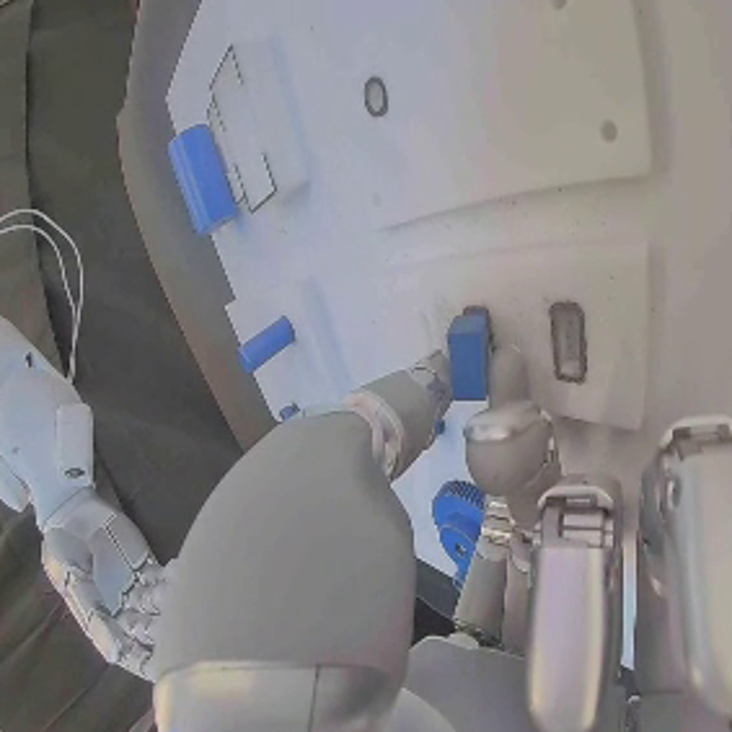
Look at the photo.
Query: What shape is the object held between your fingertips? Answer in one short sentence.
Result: It is a rectangular block.
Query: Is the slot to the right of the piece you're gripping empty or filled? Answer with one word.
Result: Empty
Query: How far away from the viewer does the spot at pixel (668, 107) sit? Answer in a sentence.
Result: The spot at pixel (668, 107) is at a depth of 2.4 inches.
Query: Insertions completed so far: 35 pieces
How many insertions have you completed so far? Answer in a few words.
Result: 35 pieces
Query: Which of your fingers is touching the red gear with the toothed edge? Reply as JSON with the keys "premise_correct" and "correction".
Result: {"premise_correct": false, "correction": "The gear with the toothed edge is blue, not red."}
